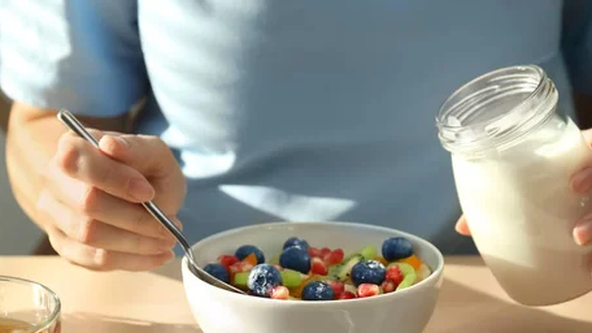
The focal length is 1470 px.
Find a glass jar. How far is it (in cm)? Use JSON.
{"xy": [522, 182], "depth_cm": 81.0}
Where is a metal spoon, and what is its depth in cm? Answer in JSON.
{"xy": [152, 210], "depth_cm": 84.1}
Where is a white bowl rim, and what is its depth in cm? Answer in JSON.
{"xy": [301, 302], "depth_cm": 74.0}
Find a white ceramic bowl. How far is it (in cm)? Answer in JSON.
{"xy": [312, 324], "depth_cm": 74.3}
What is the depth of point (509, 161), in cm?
81.1
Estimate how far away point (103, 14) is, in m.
1.092
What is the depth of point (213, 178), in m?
1.115
